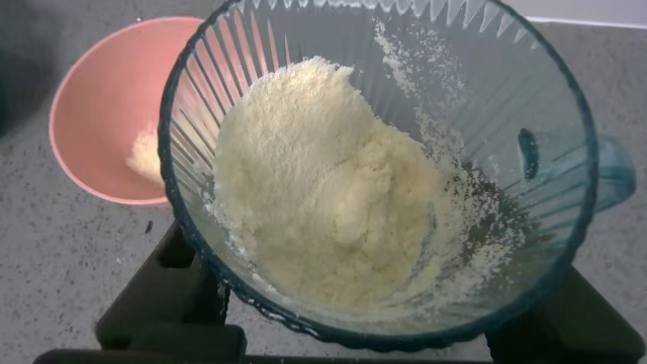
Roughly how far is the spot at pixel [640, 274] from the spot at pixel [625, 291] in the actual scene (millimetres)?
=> 20 mm or so.
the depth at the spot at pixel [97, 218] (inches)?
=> Estimated at 10.8 in.
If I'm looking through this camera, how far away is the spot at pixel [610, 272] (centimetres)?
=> Estimated at 24.9 cm.
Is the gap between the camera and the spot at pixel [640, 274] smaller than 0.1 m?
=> No.
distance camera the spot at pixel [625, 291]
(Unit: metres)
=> 0.244 m.
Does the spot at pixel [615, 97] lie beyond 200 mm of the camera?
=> Yes.
